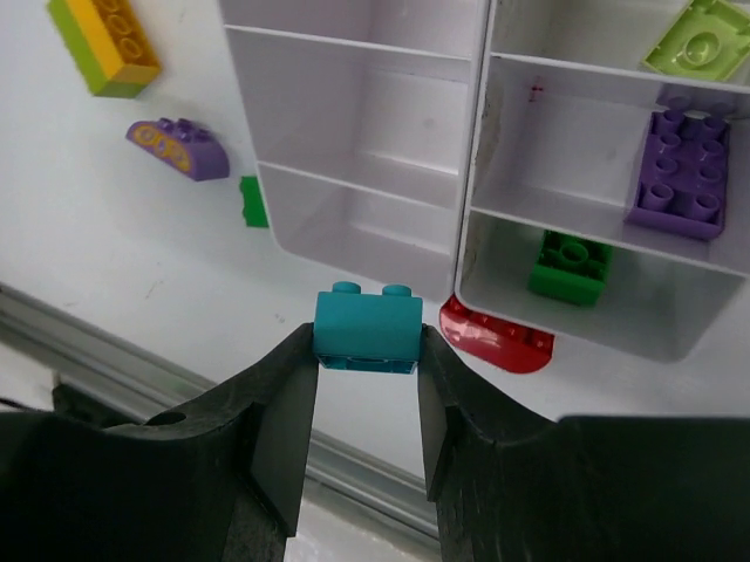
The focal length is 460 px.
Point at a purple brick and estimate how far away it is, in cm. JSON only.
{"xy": [681, 196], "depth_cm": 18.1}
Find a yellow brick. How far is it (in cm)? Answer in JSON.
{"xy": [113, 32], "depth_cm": 29.6}
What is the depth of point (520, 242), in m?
0.248
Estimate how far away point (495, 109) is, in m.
0.159
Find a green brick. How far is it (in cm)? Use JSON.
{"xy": [571, 268], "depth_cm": 21.5}
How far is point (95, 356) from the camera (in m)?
0.450
